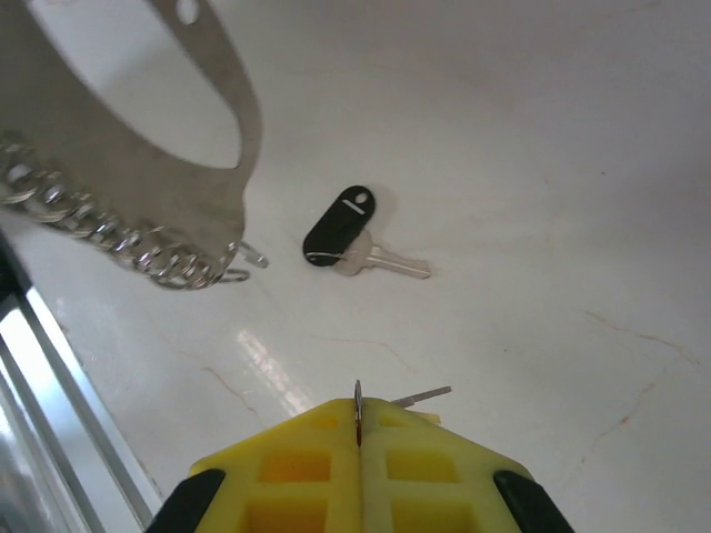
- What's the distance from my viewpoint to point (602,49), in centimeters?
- 20.4 cm, roughly.
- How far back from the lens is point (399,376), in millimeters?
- Point (399,376) sits about 204 mm away.
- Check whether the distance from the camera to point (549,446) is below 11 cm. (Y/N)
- N.
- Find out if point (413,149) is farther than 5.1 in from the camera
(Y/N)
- Y.
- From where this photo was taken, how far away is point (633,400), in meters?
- Somewhere near 0.173 m.
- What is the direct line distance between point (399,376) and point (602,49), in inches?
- Straight line: 7.2 in.
